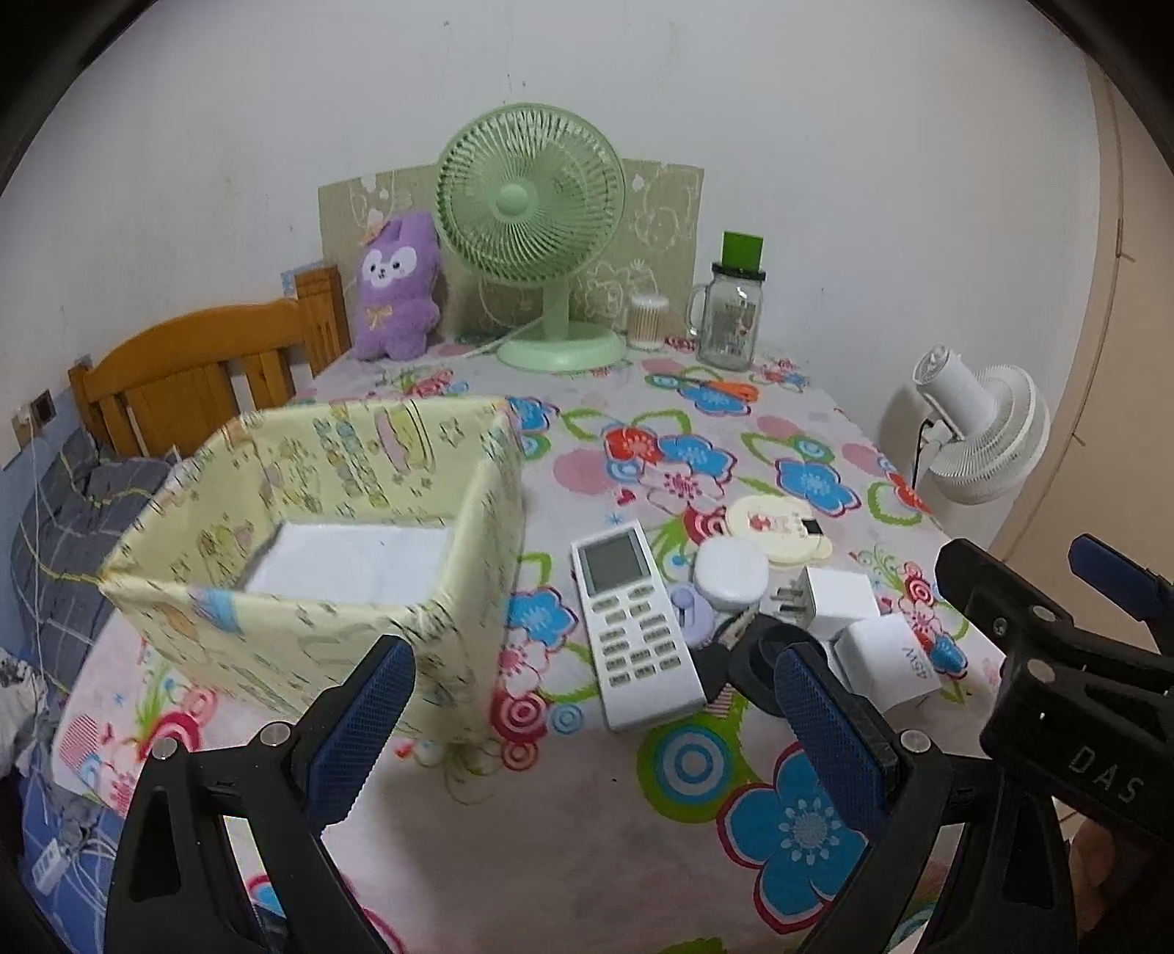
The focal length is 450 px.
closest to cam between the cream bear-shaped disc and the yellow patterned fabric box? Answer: the yellow patterned fabric box
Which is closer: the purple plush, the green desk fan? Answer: the green desk fan
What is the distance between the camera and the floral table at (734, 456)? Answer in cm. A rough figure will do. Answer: 38 cm
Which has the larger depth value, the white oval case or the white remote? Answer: the white oval case
